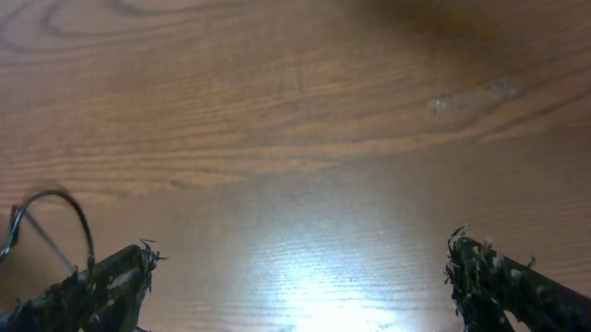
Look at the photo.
<question>Tell me how far into the scene the point at (351,302) sits, measured from the camera.</question>
<answer>Close to 0.332 meters.</answer>
<question>Along the viewing direction, how far away is the point at (395,21)?</question>
<answer>It's 0.311 meters away.</answer>
<question>What depth does the camera see the point at (193,106) at?</question>
<answer>Approximately 0.361 meters.</answer>
<question>Tell me how far into the scene the point at (560,116) sits, measured from the camera.</question>
<answer>0.284 meters from the camera.</answer>
